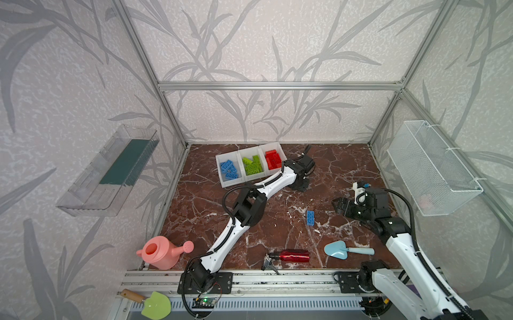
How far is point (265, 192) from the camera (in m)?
0.64
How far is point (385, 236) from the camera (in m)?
0.55
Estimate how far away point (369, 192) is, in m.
0.63
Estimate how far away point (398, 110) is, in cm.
103.2
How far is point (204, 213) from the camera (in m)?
0.94
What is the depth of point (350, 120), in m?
1.15
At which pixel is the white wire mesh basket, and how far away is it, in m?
(431, 182), 0.802 m
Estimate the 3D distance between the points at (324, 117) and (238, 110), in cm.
49.2
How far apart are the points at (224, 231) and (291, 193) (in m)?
0.44
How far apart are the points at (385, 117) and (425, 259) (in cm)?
82.0
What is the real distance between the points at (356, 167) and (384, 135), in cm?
26.7
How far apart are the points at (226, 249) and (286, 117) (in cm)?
76.4
